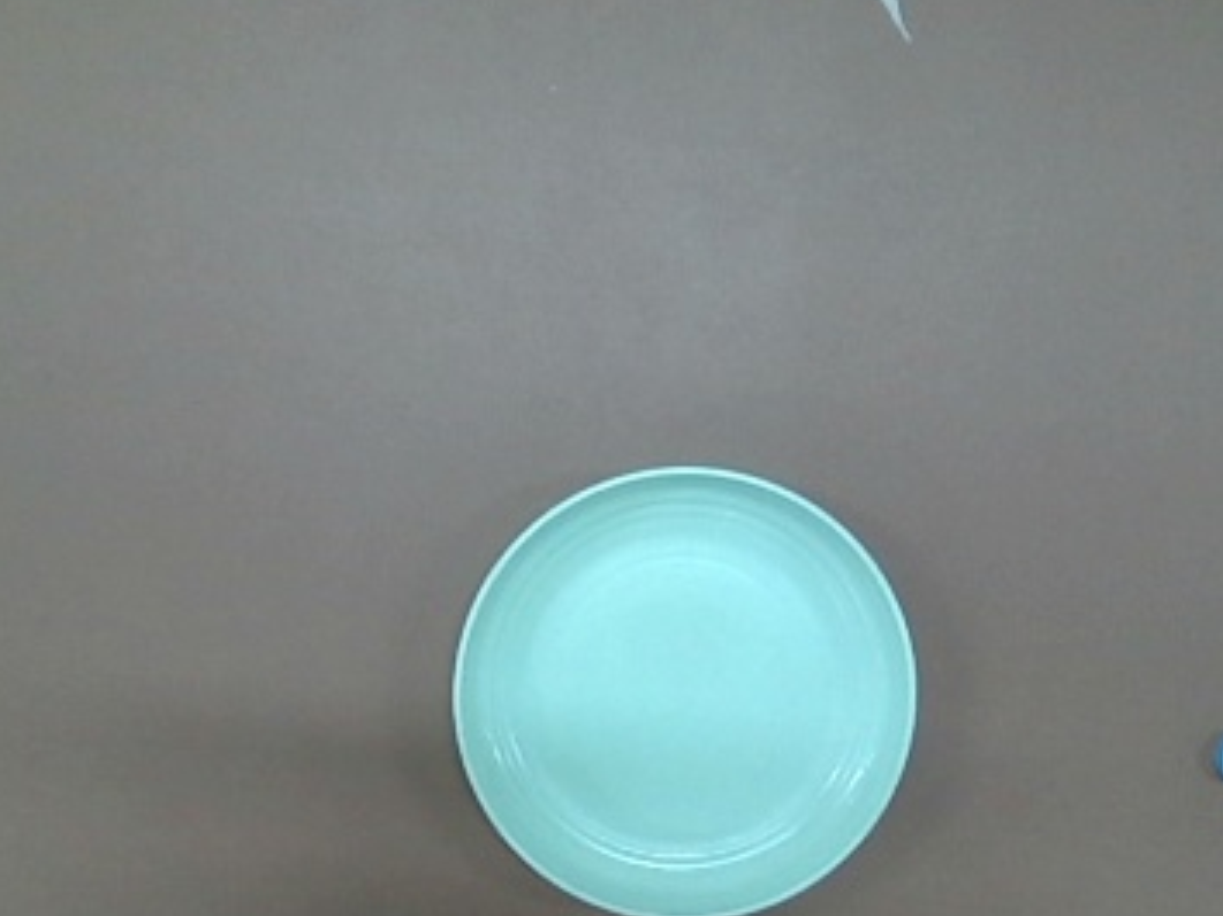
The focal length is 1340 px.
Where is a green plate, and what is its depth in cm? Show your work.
Location: (689, 658)
Edges: (454, 694), (913, 694)
Size in pixels = 913 - 454 = 459 px
Real size ≈ 19.7 cm
Distance from the camera = focal length × real size / size in pixels = 1340 × 19.7 / 459 = 57.5 cm
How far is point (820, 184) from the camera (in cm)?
56.8
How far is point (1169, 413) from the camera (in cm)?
57.7
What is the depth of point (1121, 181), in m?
0.564
